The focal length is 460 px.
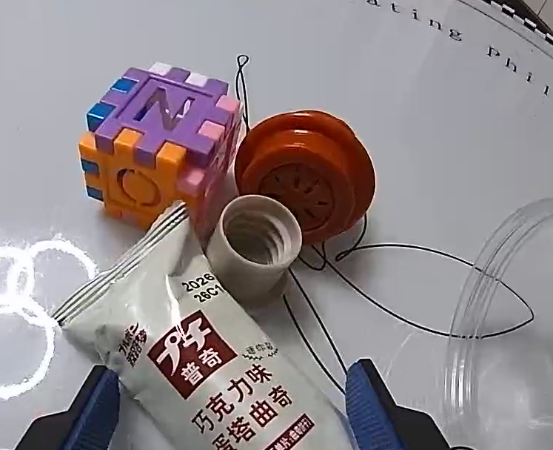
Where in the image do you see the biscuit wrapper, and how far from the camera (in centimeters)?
(254, 419), 9.6 centimeters

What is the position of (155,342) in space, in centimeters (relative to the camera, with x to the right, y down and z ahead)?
(-2.9, 2.8, 10.5)

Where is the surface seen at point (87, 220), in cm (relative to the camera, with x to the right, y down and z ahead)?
(-6.5, -0.2, 14.7)

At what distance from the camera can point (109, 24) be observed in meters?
0.215

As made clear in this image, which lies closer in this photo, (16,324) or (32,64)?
(16,324)

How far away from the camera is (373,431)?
0.306ft

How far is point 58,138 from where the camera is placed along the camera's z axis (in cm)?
16.5

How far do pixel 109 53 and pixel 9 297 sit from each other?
0.431ft

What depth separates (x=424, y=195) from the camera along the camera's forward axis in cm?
18.7

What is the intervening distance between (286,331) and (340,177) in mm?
50

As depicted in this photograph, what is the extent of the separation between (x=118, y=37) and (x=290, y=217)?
0.148 meters

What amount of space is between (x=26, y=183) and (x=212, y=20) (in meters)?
0.140

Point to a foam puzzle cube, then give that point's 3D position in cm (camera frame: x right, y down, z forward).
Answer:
(158, 145), at (-3.2, -2.2, 12.0)

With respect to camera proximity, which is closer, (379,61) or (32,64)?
(32,64)

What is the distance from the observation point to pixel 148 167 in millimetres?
122

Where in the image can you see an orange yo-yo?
(306, 179)

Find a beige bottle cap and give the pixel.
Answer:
(257, 249)

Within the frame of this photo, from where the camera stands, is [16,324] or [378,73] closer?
[16,324]

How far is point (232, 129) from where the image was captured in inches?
5.44

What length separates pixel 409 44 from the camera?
0.860 ft

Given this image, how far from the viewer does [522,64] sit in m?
0.295
